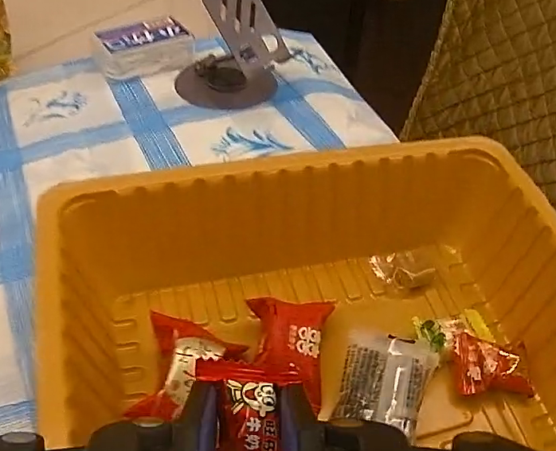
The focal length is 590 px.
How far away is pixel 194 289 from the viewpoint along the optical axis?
1.106 feet

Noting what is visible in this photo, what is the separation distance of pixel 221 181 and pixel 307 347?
9.8 cm

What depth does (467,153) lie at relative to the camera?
352 millimetres

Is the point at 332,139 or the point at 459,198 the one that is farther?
the point at 332,139

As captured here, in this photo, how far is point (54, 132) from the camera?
1.454 ft

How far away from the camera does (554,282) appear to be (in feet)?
0.985

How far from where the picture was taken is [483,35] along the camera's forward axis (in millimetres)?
779

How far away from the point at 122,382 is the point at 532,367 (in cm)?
22.5

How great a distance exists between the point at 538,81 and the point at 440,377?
568 mm

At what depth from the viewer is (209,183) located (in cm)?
31.2

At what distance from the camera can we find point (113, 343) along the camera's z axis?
0.299 m

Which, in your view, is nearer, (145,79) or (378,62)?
(145,79)

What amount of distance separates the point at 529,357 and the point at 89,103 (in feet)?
1.267

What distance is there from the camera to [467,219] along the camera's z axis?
14.40 inches

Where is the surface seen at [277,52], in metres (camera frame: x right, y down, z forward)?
(0.000, -0.143, 0.477)

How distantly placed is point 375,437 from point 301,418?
0.066 ft

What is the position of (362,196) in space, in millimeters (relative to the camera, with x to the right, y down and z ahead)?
(49, -17, 343)

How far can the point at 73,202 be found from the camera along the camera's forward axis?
0.293 metres

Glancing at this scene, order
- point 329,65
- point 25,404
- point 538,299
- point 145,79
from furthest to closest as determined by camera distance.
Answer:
point 329,65
point 145,79
point 538,299
point 25,404

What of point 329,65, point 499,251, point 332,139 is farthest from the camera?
point 329,65

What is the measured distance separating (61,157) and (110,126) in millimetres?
50

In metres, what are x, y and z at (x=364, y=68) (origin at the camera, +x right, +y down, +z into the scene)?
(0.326, -0.592, 2.164)

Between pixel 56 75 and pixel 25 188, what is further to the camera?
pixel 56 75
